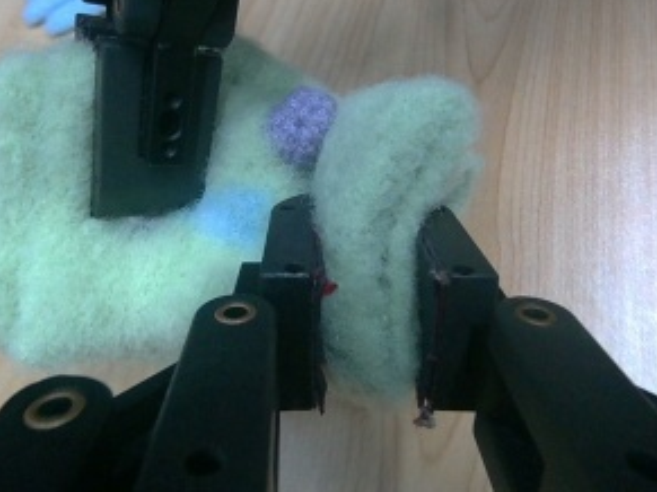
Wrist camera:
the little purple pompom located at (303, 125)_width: 11 mm
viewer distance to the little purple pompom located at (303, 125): 91 mm
